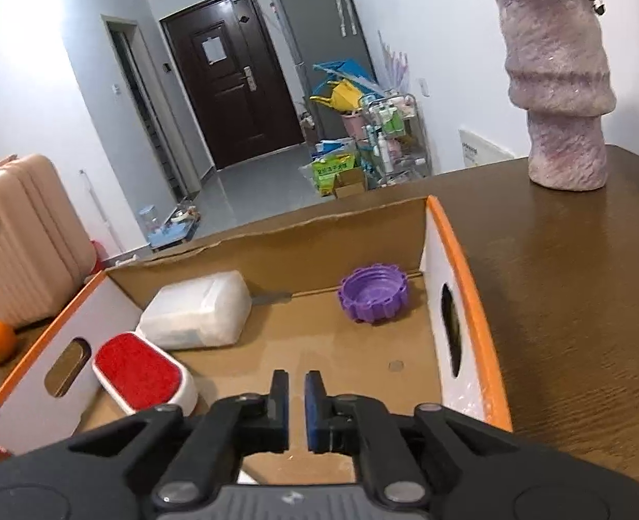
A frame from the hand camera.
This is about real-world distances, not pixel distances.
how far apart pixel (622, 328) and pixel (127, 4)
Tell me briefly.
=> Between pixel (622, 328) and pixel (127, 4), the distance is 450 cm.
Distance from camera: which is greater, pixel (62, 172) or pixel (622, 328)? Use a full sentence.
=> Of pixel (62, 172) and pixel (622, 328), the more remote from the camera is pixel (62, 172).
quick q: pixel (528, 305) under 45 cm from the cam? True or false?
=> true
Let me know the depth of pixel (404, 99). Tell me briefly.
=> Pixel (404, 99) sits 177 cm from the camera.
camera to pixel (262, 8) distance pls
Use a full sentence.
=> From the viewpoint of this photo, pixel (262, 8) is 373 cm away.
